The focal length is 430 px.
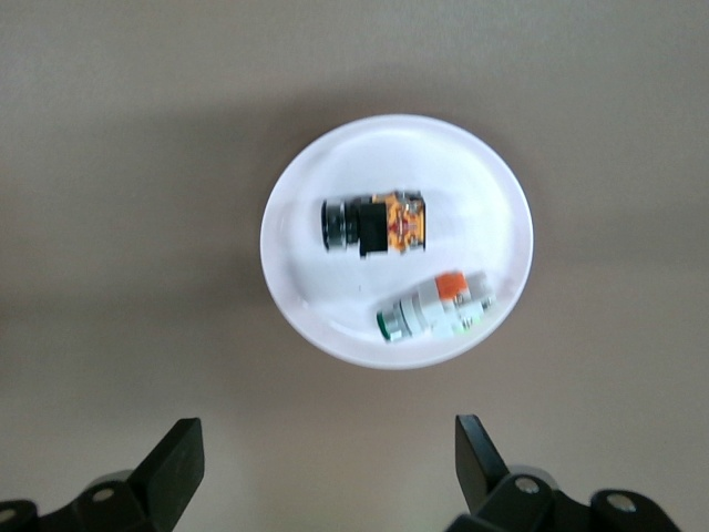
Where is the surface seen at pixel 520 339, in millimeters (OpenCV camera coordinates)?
(128, 57, 335)

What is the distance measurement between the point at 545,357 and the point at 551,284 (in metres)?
0.066

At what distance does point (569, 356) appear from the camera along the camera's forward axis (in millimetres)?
340

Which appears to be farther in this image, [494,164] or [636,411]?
[636,411]

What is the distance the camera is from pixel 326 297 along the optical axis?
32.4cm

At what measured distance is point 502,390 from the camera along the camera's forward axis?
356 mm

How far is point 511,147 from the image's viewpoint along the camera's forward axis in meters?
0.277

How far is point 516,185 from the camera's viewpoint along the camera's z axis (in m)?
0.274

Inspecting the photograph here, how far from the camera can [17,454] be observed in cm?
41.6

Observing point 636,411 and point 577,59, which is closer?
point 577,59

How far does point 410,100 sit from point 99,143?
210mm

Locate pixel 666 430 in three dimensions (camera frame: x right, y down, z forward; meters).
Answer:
(0.267, 0.140, 0.366)

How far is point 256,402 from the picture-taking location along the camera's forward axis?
37.5 cm

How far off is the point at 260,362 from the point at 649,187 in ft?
1.030

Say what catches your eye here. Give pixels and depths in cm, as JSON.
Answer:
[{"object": "switch", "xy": [373, 223], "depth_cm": 27.1}, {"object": "plate", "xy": [322, 167], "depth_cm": 28.2}]

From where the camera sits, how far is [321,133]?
0.280 metres

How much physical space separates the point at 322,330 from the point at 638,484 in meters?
0.332

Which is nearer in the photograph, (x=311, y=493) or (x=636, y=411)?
(x=636, y=411)
